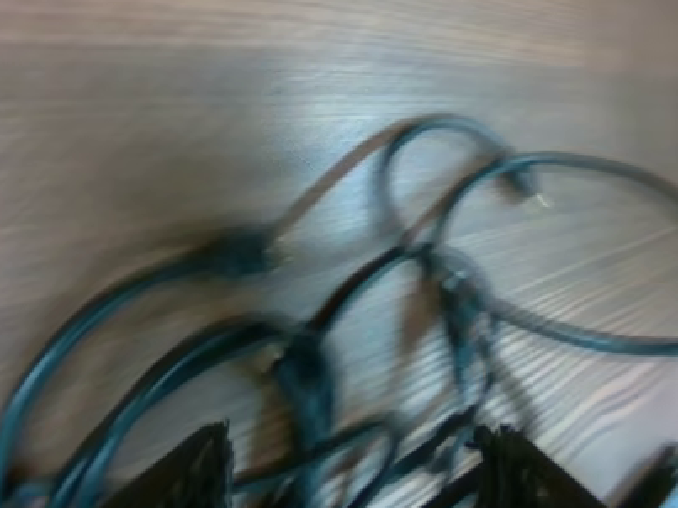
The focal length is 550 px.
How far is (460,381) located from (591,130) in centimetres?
17.7

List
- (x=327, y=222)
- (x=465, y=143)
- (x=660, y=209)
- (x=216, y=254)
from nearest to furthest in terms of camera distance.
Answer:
1. (x=216, y=254)
2. (x=327, y=222)
3. (x=465, y=143)
4. (x=660, y=209)

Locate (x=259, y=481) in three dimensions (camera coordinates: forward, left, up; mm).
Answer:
(199, 29, -83)

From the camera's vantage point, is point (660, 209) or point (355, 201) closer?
point (355, 201)

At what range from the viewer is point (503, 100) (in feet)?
0.875

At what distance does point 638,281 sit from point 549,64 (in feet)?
0.662

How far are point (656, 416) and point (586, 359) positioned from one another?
6.78 inches

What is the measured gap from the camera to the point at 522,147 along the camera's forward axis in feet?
0.925

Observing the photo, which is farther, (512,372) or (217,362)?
(512,372)

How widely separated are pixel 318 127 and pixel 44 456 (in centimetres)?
13.4

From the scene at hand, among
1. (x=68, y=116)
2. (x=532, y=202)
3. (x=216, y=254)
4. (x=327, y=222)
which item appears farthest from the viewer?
(x=532, y=202)

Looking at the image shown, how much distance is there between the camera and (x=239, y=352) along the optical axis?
18.7 centimetres

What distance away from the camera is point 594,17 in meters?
0.313

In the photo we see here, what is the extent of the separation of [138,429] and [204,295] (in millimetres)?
46

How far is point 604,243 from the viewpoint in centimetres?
35.5

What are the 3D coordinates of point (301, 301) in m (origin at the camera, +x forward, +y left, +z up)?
(0.204, 0.013, -0.018)

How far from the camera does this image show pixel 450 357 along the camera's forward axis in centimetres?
26.5

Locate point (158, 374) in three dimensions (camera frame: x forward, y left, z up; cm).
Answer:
(16.9, 5.5, -3.7)

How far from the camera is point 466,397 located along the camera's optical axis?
0.278 meters

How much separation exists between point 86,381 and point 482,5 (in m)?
0.222

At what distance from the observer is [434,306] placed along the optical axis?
0.253m

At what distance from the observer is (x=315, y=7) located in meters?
0.192

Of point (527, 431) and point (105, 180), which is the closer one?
point (105, 180)
